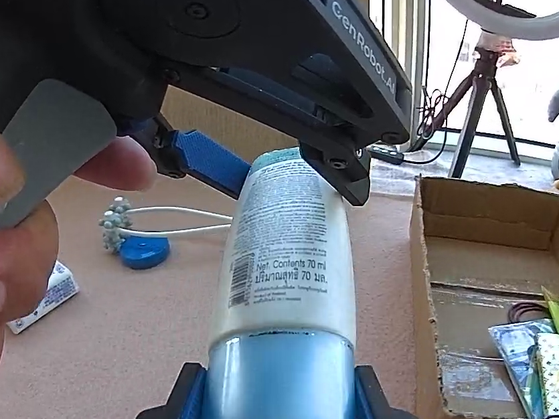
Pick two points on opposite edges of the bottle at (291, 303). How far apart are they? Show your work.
Physical size ≈ 4.1 cm
Edges: (216, 303), (354, 304)
Size in pixels = √((354 - 216)² + (304 - 303)²) = 138 px
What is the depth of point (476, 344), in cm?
27.7
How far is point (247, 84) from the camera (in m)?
0.103
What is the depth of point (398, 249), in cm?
38.2
